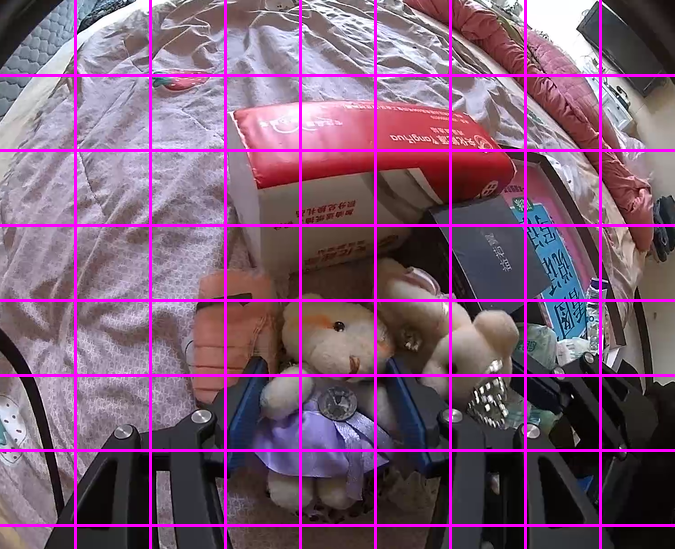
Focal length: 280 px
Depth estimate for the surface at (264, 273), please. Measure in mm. 142
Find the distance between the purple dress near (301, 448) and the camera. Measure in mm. 95
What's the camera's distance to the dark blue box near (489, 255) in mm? 145
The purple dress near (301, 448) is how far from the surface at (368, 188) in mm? 114
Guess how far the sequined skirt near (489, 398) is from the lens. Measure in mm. 89
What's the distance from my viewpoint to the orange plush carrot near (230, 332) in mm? 125
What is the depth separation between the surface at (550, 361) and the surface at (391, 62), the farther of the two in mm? 198
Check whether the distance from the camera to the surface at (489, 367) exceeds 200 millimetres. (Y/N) N
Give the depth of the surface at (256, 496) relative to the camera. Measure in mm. 108
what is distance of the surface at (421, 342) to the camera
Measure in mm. 121
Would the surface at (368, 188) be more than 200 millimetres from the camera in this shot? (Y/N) N
